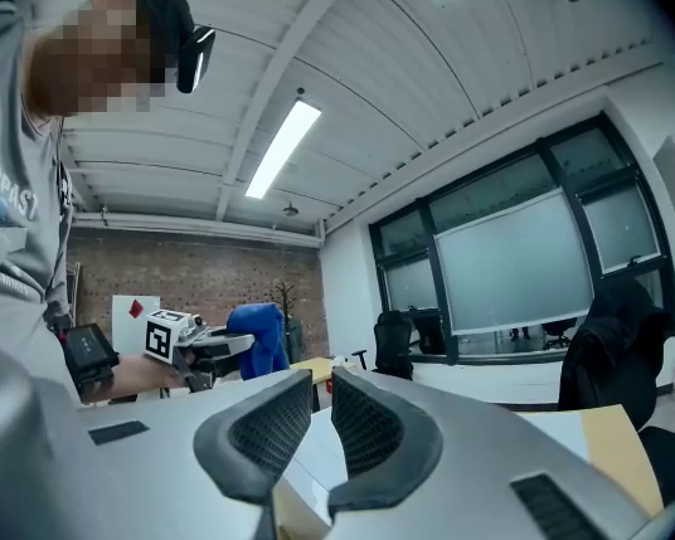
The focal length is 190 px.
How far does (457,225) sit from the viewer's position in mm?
2296

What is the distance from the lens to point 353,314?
3064 millimetres

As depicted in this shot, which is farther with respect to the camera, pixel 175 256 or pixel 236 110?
pixel 175 256

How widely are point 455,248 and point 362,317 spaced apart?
1.650m

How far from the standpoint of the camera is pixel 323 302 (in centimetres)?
363.7

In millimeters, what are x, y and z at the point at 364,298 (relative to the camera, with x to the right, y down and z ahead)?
(417, 443, 2898)

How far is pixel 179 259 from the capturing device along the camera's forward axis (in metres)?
2.234

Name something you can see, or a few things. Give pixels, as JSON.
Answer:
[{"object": "cloth", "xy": [261, 320]}]

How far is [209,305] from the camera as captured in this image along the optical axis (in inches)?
93.65

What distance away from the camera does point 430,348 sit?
2.411m

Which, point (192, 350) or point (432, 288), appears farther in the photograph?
point (432, 288)

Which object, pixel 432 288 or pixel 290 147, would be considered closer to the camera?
pixel 290 147

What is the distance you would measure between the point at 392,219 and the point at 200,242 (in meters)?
3.038

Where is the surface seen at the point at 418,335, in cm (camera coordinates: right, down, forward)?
(116.4, 92.1, 254.1)

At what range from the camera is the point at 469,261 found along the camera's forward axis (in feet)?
6.934

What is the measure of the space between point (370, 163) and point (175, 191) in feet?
8.458

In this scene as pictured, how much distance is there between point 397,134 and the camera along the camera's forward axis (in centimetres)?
179.3

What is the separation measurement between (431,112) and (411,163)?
0.742 meters
